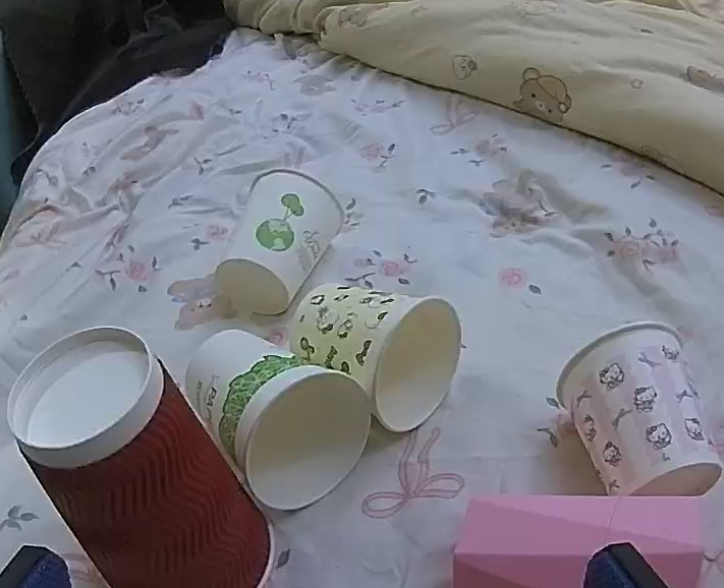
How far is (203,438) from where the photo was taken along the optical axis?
8.85 inches

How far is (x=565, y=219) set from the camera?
439mm

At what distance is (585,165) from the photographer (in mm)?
476

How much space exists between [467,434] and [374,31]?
51.8cm

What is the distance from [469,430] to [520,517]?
0.09 m

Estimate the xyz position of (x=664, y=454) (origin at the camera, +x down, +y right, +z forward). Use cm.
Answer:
(6.2, 12.4, 22.8)

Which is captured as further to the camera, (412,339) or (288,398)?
(412,339)

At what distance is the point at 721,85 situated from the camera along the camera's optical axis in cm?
43.7

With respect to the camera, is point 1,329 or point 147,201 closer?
point 1,329

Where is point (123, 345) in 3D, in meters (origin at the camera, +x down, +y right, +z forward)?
(0.017, -0.085, 0.214)

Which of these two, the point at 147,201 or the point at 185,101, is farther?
the point at 185,101

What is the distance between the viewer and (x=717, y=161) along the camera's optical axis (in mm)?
401

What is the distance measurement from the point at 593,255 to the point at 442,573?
243 mm

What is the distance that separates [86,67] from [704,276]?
849 millimetres

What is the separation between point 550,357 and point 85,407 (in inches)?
9.88

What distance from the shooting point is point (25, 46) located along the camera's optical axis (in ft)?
2.09

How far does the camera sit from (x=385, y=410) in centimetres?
30.4

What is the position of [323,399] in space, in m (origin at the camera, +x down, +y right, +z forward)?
(0.047, -0.017, 0.280)

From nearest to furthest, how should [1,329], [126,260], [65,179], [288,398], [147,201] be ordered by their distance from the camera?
[288,398], [1,329], [126,260], [147,201], [65,179]

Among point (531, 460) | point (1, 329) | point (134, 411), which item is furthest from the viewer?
point (1, 329)

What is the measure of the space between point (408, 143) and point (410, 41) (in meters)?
0.15

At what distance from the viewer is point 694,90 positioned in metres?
0.43

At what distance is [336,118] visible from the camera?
0.61 m
